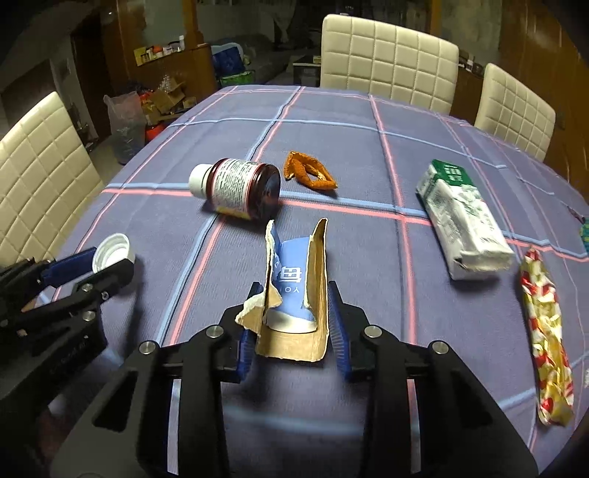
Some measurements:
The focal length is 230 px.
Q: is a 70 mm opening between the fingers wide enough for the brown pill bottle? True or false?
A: True.
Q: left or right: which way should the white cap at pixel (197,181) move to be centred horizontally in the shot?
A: Right.
